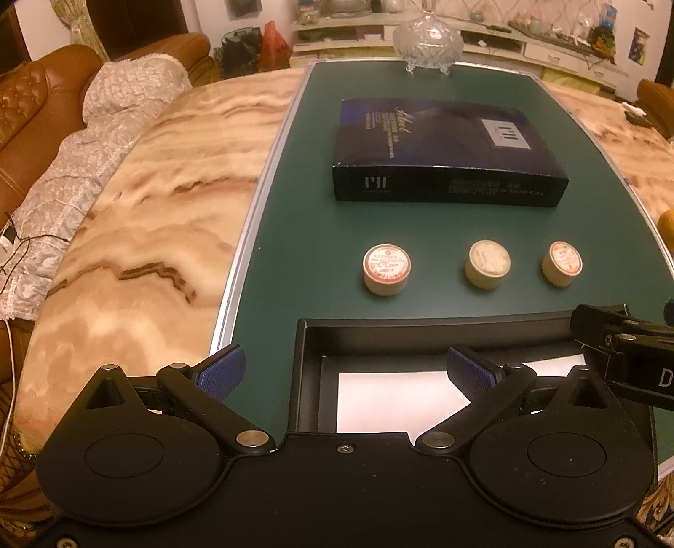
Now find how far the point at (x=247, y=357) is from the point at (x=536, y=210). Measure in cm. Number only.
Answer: 34.5
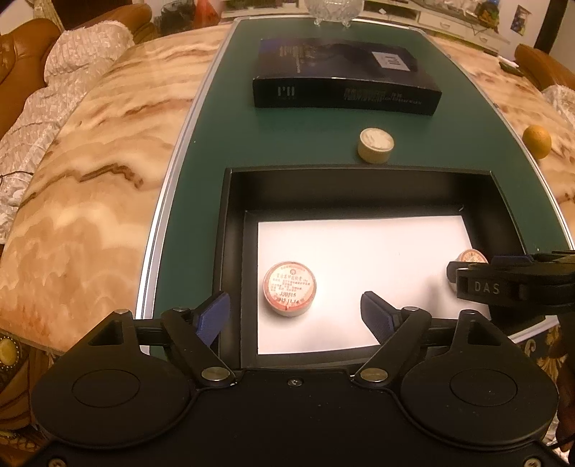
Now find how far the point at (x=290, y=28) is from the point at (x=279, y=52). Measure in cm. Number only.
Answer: 29.2
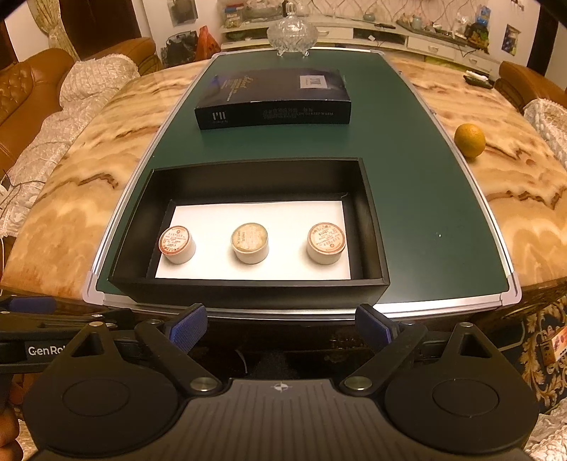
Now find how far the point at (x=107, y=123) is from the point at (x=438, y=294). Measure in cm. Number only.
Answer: 81.0
